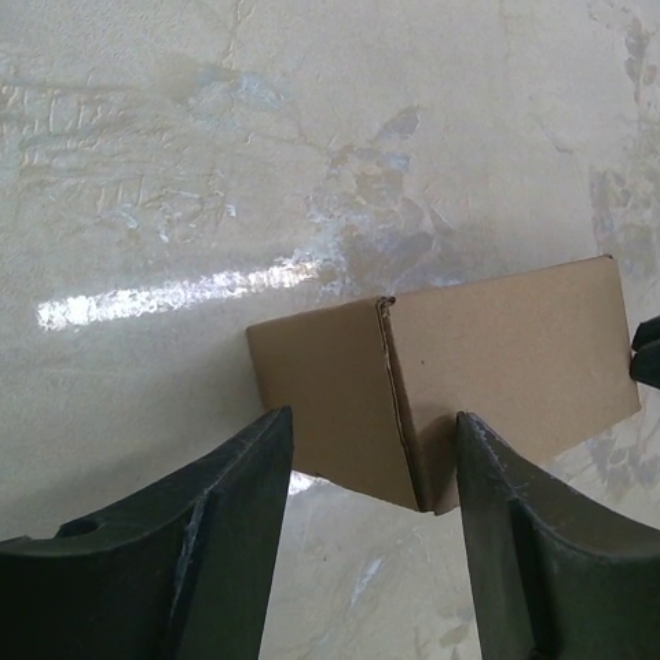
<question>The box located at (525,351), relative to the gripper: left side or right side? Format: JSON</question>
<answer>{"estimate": "right"}</answer>
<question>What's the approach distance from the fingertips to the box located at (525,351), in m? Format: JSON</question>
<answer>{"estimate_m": 0.028}</answer>
